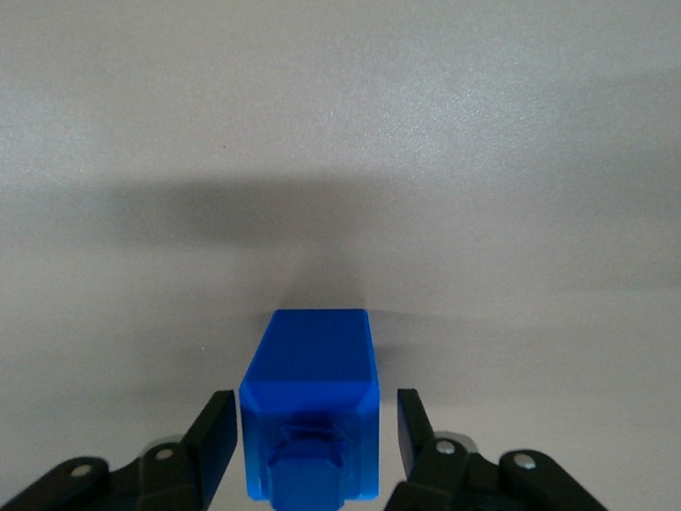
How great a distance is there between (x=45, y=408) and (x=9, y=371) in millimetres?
26

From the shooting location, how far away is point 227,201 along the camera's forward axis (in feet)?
0.612

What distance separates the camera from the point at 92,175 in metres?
0.184

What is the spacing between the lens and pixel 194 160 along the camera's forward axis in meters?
0.183

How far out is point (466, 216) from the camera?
7.39 inches

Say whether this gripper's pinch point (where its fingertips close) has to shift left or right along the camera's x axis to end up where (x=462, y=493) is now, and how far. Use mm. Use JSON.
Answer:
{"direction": "right", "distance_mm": 35}

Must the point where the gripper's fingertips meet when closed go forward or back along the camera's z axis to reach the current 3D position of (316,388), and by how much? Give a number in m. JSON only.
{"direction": "back", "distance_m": 0.023}

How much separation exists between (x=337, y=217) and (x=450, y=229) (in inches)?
2.05

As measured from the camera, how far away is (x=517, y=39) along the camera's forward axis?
0.172 meters

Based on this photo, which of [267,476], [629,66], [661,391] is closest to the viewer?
[267,476]

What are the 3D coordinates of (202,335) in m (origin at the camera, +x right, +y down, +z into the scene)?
(-0.070, 0.039, 0.201)

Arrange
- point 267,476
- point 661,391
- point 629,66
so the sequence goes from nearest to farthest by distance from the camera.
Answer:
1. point 267,476
2. point 629,66
3. point 661,391

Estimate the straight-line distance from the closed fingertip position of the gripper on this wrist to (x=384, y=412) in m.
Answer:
0.068

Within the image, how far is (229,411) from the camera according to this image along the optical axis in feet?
0.460

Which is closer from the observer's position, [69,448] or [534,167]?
[534,167]

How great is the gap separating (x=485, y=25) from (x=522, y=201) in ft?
0.253

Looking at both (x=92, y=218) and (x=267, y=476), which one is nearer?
(x=267, y=476)

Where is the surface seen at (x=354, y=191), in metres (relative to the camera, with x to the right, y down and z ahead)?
(0.004, -0.029, 0.185)

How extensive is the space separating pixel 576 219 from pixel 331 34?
0.449ft

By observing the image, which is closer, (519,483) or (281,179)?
(519,483)

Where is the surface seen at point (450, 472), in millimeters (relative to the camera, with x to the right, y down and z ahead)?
(24, 49, 93)

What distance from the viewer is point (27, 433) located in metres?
0.213

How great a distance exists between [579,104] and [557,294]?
0.283ft

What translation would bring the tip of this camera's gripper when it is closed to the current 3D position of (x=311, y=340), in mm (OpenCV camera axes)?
(-4, -20, 10)

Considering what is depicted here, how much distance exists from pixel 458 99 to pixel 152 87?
132 mm

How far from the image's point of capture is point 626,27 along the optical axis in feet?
0.561

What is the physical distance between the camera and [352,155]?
18.2cm
